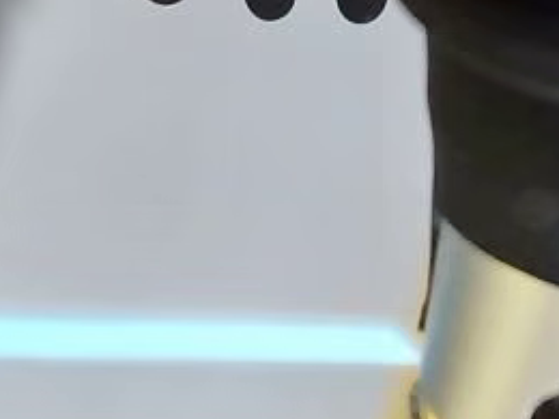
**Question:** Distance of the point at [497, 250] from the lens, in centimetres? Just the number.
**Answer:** 6.5

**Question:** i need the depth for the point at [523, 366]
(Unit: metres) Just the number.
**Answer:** 0.071

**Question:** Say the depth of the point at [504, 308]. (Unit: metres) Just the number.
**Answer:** 0.069

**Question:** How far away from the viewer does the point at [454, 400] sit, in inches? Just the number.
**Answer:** 3.2

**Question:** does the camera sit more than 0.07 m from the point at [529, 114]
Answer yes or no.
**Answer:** no

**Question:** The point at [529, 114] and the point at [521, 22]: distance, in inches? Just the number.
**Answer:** 0.3

